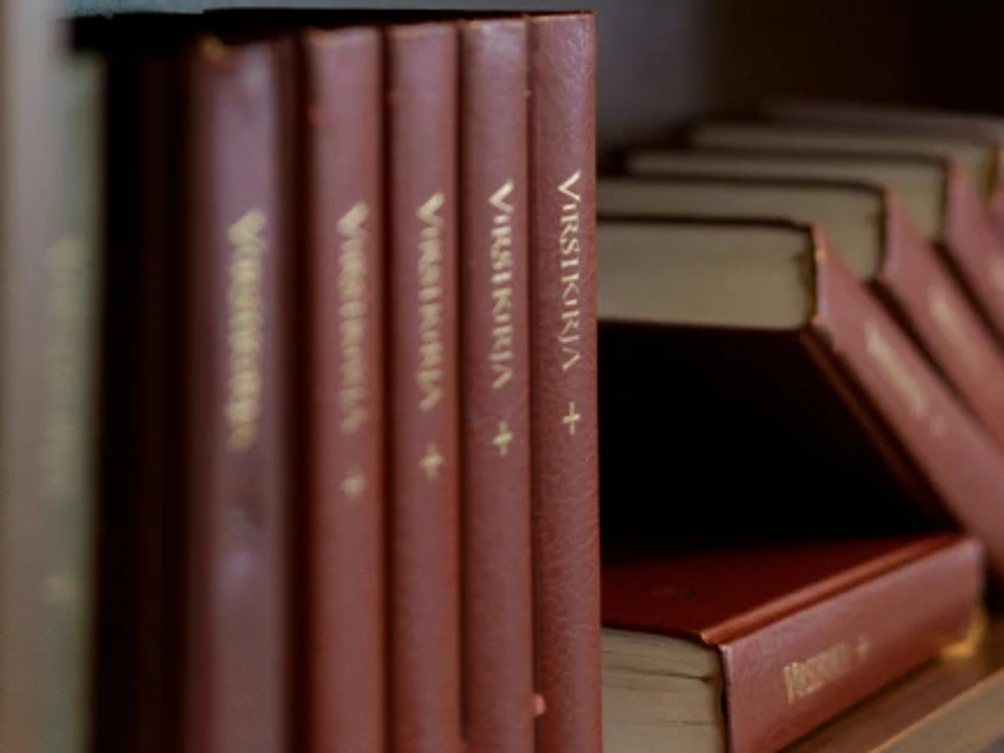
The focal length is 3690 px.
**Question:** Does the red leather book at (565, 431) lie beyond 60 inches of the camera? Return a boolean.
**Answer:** false

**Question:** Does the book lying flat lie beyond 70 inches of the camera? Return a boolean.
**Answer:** false

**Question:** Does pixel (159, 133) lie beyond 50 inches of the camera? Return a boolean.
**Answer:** false

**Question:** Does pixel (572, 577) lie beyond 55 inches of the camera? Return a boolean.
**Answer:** false

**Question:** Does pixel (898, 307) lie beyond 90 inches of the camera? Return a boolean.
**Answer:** false

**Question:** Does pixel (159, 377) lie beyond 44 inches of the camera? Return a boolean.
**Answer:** false

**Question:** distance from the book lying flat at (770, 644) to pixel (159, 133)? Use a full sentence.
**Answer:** Going straight from the book lying flat at (770, 644) to pixel (159, 133) covers 10 inches.

